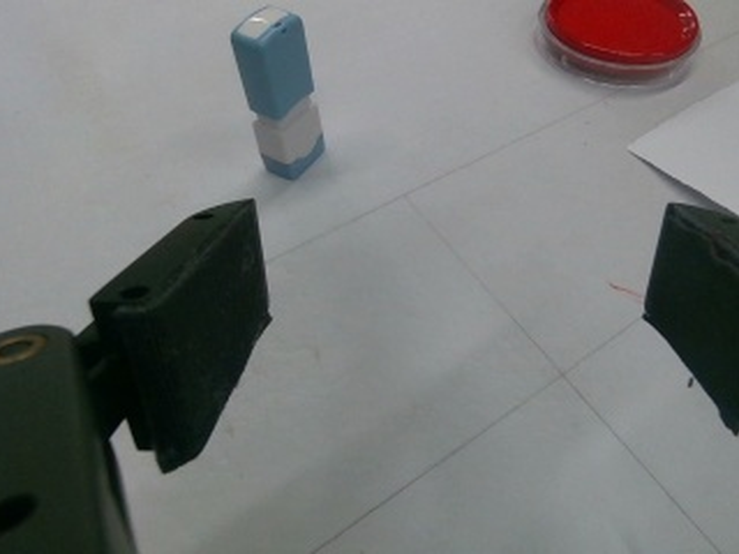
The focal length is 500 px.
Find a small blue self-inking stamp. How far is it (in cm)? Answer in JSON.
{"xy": [271, 35], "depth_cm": 15.9}
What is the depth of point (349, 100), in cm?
23.0
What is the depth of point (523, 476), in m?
0.139
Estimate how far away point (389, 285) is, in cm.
17.4
